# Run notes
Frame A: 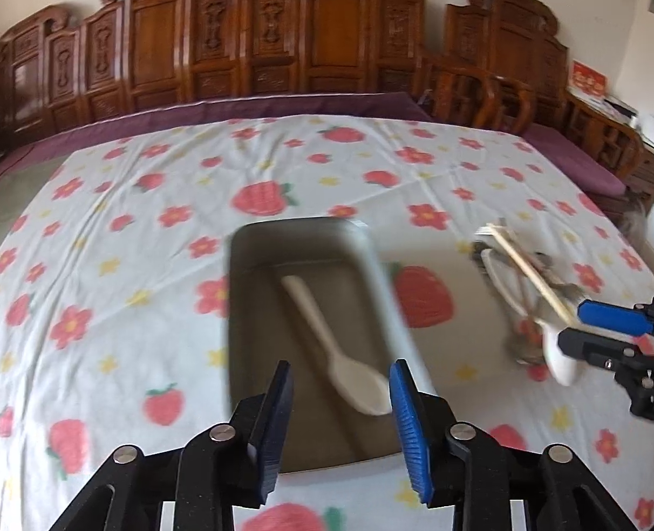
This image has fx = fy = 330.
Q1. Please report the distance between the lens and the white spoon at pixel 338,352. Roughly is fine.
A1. approx. 0.26 metres

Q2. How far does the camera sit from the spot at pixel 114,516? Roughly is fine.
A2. approx. 0.04 metres

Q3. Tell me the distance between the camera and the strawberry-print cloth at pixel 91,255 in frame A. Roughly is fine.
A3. approx. 0.33 metres

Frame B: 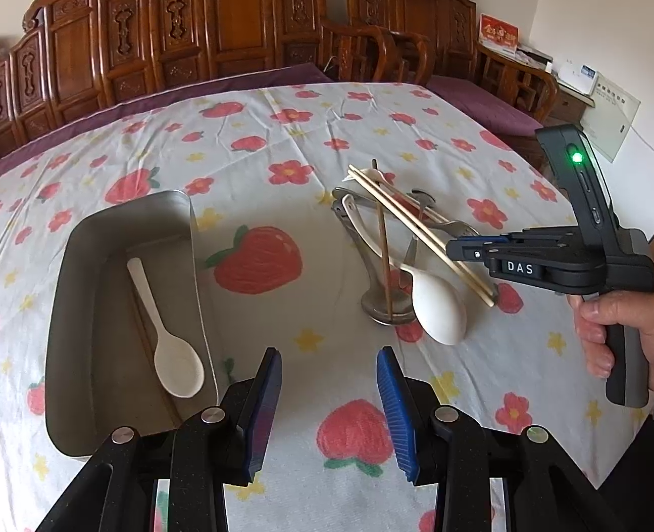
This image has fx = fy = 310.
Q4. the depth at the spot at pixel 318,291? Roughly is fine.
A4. approx. 0.25 metres

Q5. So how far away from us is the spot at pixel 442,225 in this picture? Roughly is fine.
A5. approx. 0.30 metres

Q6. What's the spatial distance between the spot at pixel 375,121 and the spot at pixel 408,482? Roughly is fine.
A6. approx. 0.50 metres

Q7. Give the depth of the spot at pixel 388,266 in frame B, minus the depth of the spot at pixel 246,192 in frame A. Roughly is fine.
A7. -0.15 metres

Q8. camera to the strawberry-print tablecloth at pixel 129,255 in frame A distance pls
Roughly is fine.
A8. approx. 0.33 metres

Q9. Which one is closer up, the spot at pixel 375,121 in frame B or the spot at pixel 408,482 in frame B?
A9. the spot at pixel 408,482 in frame B

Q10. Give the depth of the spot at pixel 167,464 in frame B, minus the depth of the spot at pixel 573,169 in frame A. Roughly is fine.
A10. -0.79 metres

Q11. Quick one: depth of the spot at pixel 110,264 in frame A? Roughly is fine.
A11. approx. 0.32 metres

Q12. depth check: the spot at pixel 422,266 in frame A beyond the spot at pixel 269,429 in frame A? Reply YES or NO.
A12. YES

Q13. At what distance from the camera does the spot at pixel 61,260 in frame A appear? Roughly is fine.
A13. approx. 0.32 metres

